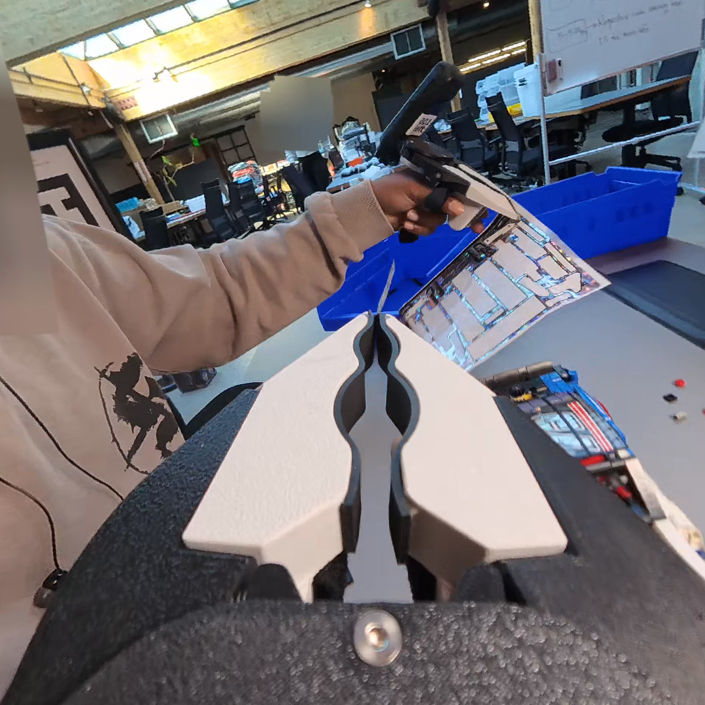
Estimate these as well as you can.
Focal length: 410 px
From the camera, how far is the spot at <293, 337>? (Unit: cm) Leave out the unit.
80.1
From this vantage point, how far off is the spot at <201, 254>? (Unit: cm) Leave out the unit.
56.4
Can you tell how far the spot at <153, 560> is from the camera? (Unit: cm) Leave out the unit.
6.4
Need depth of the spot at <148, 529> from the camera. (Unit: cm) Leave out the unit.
6.8
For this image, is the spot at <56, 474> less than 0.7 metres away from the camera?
Yes
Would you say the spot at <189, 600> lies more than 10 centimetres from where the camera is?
No
